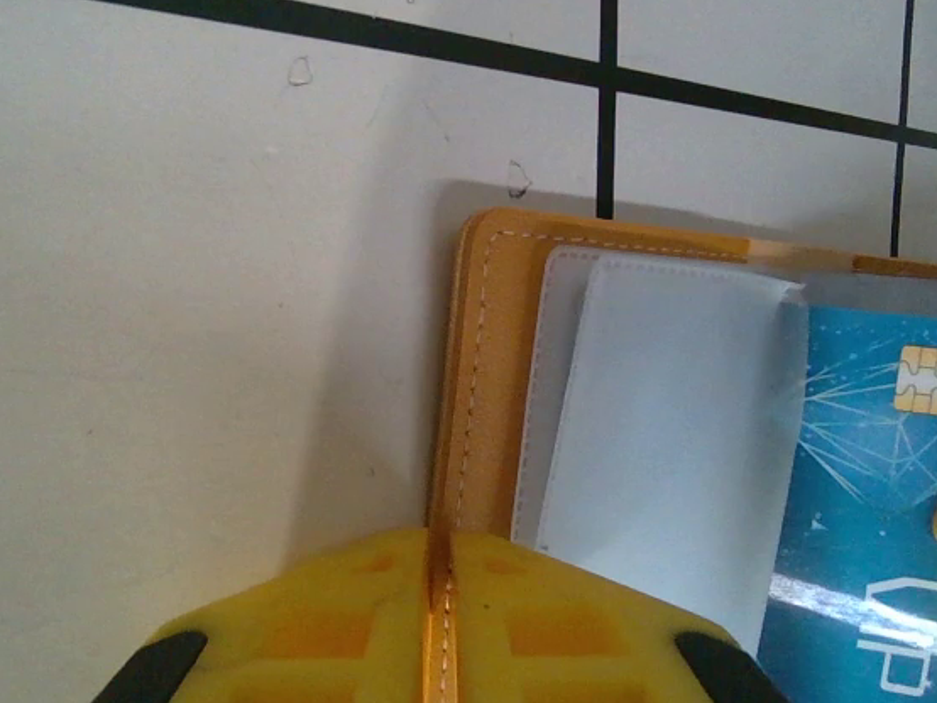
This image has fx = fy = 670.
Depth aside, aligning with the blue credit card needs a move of 0.074 meters right and 0.025 meters down.
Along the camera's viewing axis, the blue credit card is 0.114 meters out.
